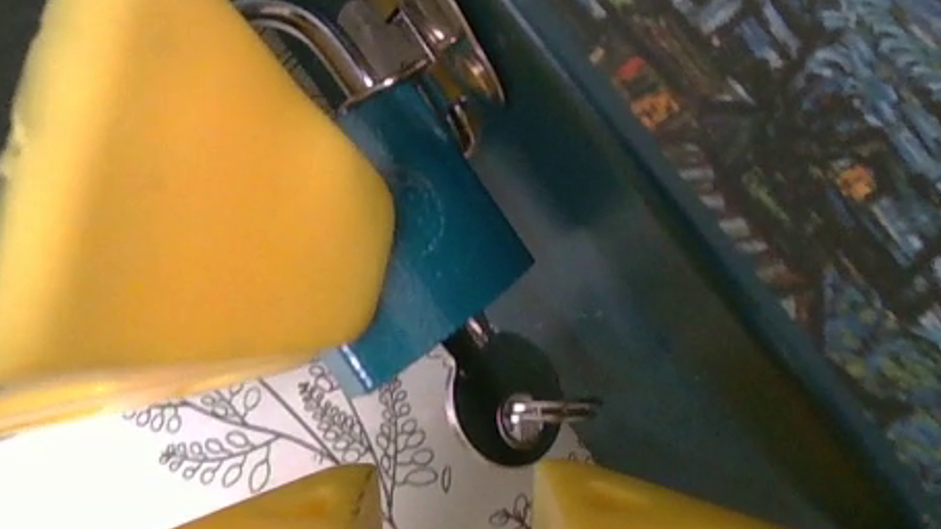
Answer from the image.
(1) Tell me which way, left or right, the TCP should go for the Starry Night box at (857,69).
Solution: right
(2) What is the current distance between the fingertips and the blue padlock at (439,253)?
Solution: ~1.2 inches
